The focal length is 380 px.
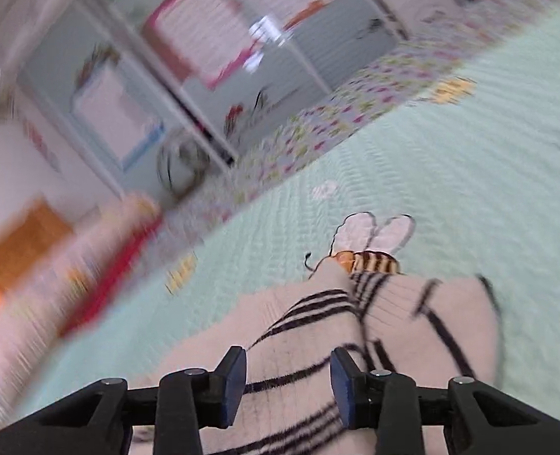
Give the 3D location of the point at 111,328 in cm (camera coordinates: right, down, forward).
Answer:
(-36.8, 21.1, 74.4)

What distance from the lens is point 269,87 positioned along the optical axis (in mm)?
2098

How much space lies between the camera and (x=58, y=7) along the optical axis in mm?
1868

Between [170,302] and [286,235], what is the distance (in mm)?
250

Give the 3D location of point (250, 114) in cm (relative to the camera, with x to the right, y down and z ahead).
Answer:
(-17.4, -67.4, 217.8)

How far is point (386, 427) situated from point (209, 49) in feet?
7.46

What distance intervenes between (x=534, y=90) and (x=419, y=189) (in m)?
0.19

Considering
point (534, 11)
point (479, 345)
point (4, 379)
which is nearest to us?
point (479, 345)

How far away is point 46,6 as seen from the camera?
1.86m

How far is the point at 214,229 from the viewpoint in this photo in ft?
2.63

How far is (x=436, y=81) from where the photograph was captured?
0.58 m

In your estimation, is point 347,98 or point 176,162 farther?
point 176,162

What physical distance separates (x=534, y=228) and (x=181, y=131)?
226.3cm

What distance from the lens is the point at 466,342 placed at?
0.538 feet

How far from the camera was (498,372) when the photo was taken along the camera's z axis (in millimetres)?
150

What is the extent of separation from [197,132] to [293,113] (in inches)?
23.48

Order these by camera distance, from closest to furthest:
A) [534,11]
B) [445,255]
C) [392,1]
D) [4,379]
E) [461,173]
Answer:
[445,255]
[461,173]
[534,11]
[4,379]
[392,1]

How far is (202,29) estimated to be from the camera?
1.96 metres

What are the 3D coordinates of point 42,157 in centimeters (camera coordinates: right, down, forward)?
(-144.9, -46.3, 196.7)

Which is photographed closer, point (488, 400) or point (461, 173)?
point (488, 400)

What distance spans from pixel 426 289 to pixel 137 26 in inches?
93.52

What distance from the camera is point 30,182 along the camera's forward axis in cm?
179.1

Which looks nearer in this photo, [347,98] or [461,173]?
[461,173]
